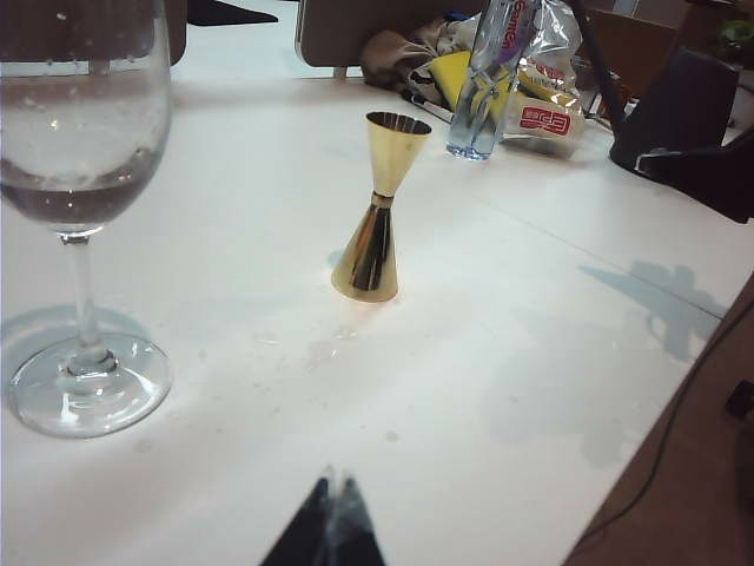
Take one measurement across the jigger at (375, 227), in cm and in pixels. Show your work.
Actual size: about 13.1 cm
Edge pixels: (360, 301), (400, 114)
Size in the image = sqrt((400 - 360)^2 + (301 - 114)^2) = 191 px
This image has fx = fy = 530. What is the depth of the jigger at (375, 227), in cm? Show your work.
Depth = focal length * actual size / size in the image = 530 * 13.1 / 191 = 36.4 cm
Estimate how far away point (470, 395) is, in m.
0.323
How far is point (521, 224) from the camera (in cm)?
55.5
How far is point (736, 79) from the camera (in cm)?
72.6
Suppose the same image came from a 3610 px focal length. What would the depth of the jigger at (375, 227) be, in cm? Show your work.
Depth = focal length * actual size / size in the image = 3610 * 13.1 / 191 = 247.6 cm
